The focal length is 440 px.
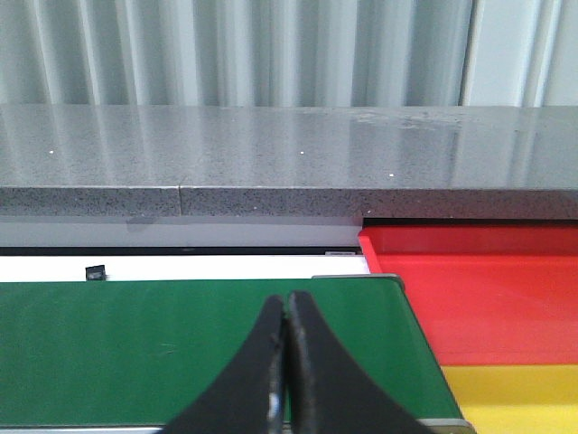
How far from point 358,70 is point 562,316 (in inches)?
29.82

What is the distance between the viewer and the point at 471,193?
0.52 m

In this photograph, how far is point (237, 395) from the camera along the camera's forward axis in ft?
0.23

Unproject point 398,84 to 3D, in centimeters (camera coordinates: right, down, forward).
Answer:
(26.3, -28.4, 104.4)

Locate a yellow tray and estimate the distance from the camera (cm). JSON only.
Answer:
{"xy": [515, 398], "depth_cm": 33.8}

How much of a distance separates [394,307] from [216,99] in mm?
907

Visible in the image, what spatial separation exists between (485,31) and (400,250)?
0.68 m

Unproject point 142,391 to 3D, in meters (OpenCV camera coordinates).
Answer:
(-0.085, 0.109, 0.264)

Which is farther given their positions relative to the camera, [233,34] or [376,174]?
[233,34]

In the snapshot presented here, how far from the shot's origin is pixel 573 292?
0.48 metres

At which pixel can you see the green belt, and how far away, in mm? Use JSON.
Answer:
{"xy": [136, 344], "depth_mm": 303}

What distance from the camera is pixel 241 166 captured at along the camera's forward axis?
23.66 inches

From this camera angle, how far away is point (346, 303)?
1.136 ft

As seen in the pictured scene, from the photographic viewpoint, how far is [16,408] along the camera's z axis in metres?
0.25

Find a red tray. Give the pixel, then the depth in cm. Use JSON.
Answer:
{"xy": [479, 289], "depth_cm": 48.7}

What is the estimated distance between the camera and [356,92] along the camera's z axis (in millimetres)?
1075

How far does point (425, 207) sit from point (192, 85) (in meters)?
0.75

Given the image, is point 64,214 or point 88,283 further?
point 64,214

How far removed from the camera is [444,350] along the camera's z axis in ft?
1.30

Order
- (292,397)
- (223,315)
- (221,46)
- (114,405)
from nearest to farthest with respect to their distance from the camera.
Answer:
(292,397)
(114,405)
(223,315)
(221,46)
